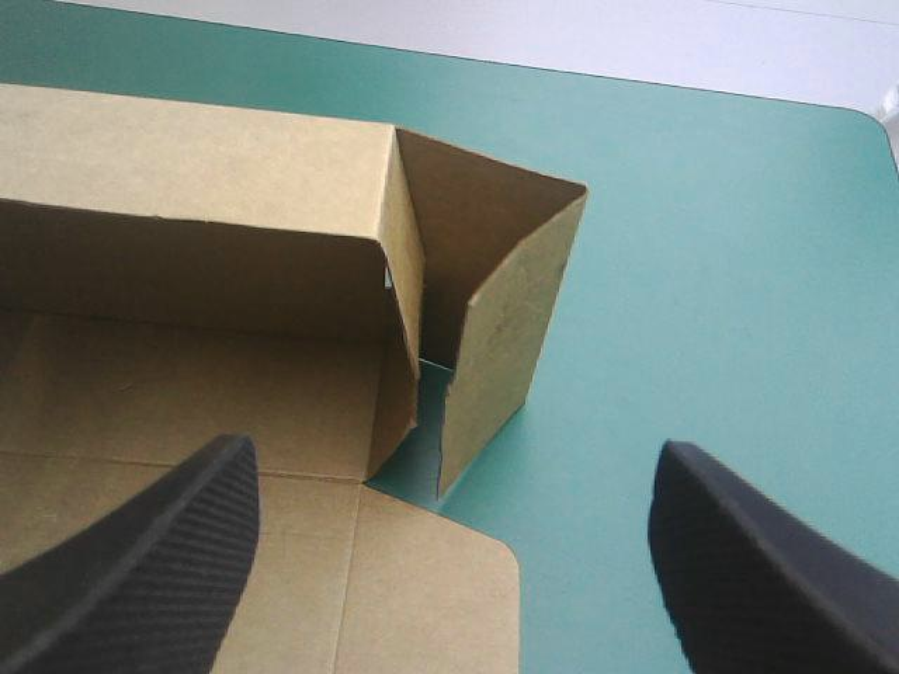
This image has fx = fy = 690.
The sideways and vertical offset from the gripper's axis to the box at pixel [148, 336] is 209 millimeters left and 117 millimeters down.
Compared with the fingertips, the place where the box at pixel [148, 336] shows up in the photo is higher.
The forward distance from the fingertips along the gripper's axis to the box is 338 millimeters.
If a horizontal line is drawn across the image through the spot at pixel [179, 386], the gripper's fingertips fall below it.
